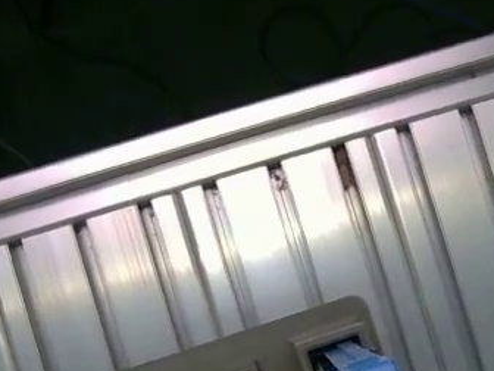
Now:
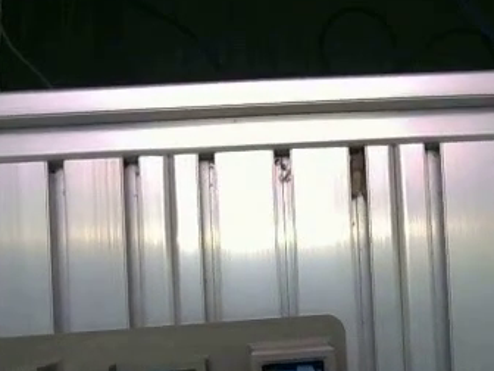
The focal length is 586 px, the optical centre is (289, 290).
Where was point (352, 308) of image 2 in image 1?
[368, 284]
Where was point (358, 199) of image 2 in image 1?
[349, 189]
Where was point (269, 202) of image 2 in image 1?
[274, 211]
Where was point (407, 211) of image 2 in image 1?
[395, 188]
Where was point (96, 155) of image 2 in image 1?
[112, 208]
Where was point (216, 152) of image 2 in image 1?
[217, 179]
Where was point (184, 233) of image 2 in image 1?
[206, 256]
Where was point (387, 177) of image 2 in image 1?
[370, 164]
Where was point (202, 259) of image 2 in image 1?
[227, 275]
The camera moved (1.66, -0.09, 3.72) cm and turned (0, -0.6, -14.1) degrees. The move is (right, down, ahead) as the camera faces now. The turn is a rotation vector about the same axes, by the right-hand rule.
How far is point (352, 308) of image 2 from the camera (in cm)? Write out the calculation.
In image 1: (368, 284)
Lens distortion: small
Without the rotation = (368, 284) rotated by (0, 0.6, 14.1) degrees = (373, 304)
Shift in x = 373 − 352 = 21 px
Pixels from centre = 373 − 289 = 84 px
Depth = (focal length × move right − pixels from centre × move ahead) ÷ shift = (586 × 1.66 − 84 × 3.72) ÷ 21 = (972.76 − 312.48) ÷ 21 = 660.28 ÷ 21 = 31.4 cm
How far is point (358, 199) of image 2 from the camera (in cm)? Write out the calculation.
In image 1: (349, 189)
Lens distortion: small
Without the rotation = (349, 189) rotated by (0, 0.6, 14.1) degrees = (378, 207)
Shift in x = 378 − 358 = 20 px
Pixels from centre = 378 − 289 = 89 px
Depth = (focal length × move right − pixels from centre × move ahead) ÷ shift = (586 × 1.66 − 89 × 3.72) ÷ 20 = (972.76 − 331.08) ÷ 20 = 641.68 ÷ 20 = 32.1 cm
